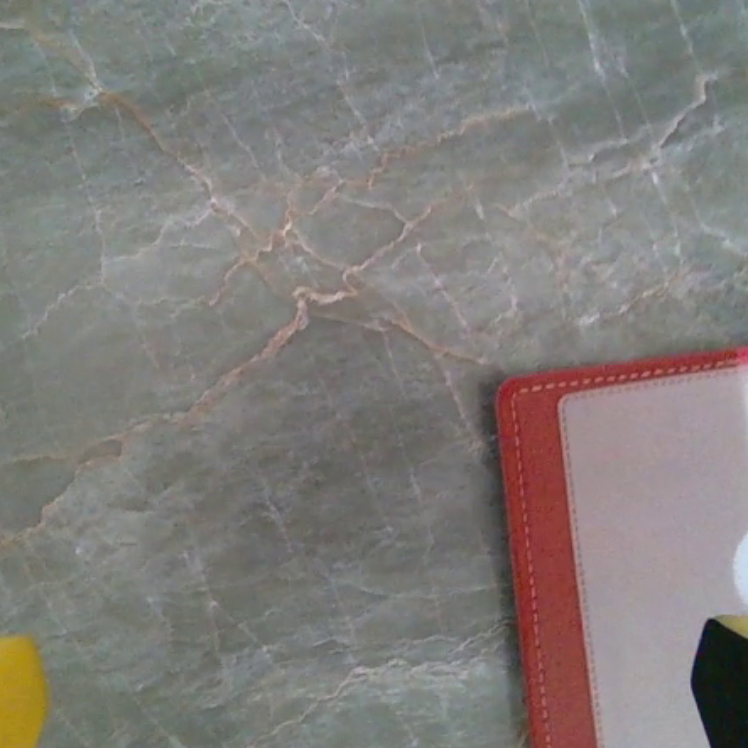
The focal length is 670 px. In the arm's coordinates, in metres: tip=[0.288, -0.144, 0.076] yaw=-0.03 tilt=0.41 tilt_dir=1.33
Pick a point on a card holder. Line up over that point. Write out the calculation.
Card holder: at (682, 490)
Going straight down, the gripper lands at: (345, 537)
Offset right in the picture: about 0.081 m
Offset up in the picture: about 0.008 m
Picture right, in the arm's axes = (cos(yaw), sin(yaw)) = (cos(-0.03), sin(-0.03)) = (1.000, -0.030)
Picture up, in the arm's axes = (-sin(yaw), cos(yaw)) = (0.030, 1.000)
Move = offset right * picture right + offset up * picture up = 0.081 * (1.000, -0.030) + 0.008 * (0.030, 1.000) = (0.081, 0.006) m
New position = tip + move = (0.288, -0.144) + (0.081, 0.006) = (0.369, -0.138) m
Length of the move = sqrt(0.081^2 + 0.006^2) = 0.081 m
Lined up to begin with (within 0.02 m)? 0.081 >= 0.02, so no
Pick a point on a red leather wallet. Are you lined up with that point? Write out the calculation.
Red leather wallet: at (563, 701)
Going straight down, the gripper lands at: (345, 537)
Offset right in the picture: about 0.051 m
Offset up in the picture: about -0.042 m
Picture right, in the arm's axes = (cos(yaw), sin(yaw)) = (cos(-0.03), sin(-0.03)) = (1.000, -0.030)
Picture up, in the arm's axes = (-sin(yaw), cos(yaw)) = (0.030, 1.000)
Move = offset right * picture right + offset up * picture up = 0.051 * (1.000, -0.030) + (-0.042) * (0.030, 1.000) = (0.050, -0.044) m
New position = tip + move = (0.288, -0.144) + (0.050, -0.044) = (0.338, -0.188) m
Length of the move = sqrt(0.050^2 + (-0.044)^2) = 0.067 m
Lined up (within 0.02 m)? 0.067 >= 0.02, so no
